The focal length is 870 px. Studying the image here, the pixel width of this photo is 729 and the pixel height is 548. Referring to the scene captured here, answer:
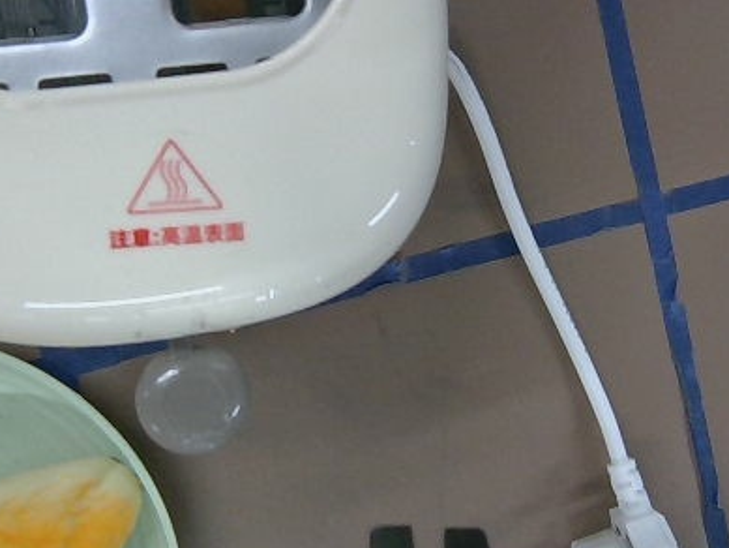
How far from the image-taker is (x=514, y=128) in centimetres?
33.5

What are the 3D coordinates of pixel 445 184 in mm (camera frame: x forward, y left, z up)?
(333, -31, 34)

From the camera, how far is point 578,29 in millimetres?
335

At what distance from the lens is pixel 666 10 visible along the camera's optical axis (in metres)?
0.34

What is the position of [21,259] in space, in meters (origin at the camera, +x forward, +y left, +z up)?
(0.165, 0.065, 0.003)

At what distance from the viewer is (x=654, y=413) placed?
356mm

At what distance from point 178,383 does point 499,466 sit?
19.3cm

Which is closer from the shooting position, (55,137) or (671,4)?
(55,137)

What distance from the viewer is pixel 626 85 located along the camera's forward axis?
0.34 meters

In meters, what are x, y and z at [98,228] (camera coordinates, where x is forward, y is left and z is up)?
(0.165, 0.051, 0.009)

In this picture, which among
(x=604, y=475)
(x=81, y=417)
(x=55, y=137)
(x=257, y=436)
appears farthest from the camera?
(x=604, y=475)

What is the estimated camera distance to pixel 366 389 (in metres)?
0.34

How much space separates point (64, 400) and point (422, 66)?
0.19 meters

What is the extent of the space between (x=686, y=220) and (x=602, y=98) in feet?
0.20

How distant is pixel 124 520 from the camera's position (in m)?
0.30

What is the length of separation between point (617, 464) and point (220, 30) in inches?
9.77

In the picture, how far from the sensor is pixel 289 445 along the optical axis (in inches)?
13.16

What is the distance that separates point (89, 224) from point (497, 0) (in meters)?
0.21

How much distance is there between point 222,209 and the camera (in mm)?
168

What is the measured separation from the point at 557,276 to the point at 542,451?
0.07 m

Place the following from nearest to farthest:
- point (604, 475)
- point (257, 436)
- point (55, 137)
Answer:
point (55, 137) → point (257, 436) → point (604, 475)

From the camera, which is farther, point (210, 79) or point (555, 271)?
point (555, 271)

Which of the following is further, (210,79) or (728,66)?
(728,66)
